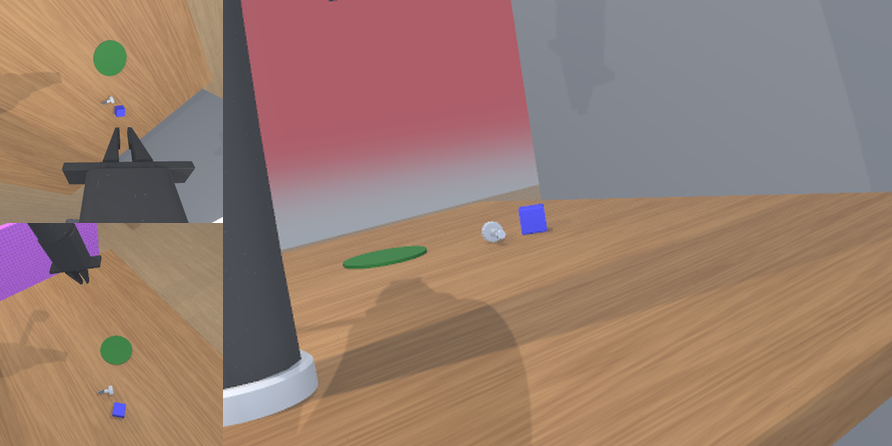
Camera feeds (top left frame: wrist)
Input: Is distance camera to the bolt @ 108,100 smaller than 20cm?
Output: No
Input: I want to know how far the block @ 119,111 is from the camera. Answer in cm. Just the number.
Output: 45.2
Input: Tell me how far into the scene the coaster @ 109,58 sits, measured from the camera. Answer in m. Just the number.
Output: 0.372
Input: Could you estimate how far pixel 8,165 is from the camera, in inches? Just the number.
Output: 19.7
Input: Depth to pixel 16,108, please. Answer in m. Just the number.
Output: 0.387
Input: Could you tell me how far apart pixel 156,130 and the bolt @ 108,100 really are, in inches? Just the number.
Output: 17.1
